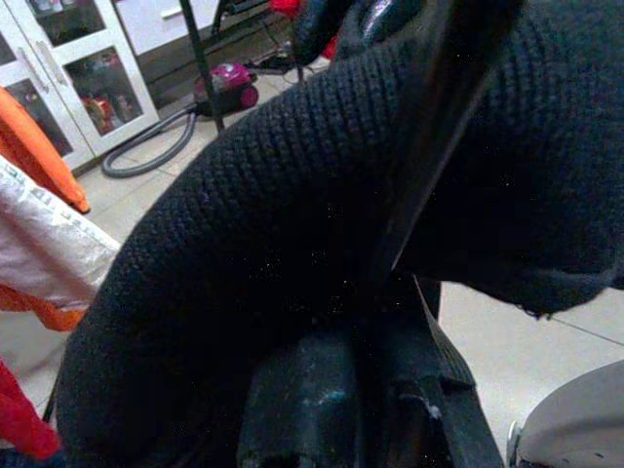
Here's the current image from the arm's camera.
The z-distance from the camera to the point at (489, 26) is 5.0 cm.
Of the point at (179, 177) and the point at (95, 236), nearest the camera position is the point at (179, 177).
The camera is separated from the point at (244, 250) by 6.0 cm.
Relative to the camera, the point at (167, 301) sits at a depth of 6.5 cm.
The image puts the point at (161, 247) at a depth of 6.1 cm.
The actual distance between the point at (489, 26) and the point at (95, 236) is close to 65.6 cm.
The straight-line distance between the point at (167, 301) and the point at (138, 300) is 0.5 cm.
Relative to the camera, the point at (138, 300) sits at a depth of 6.5 cm.
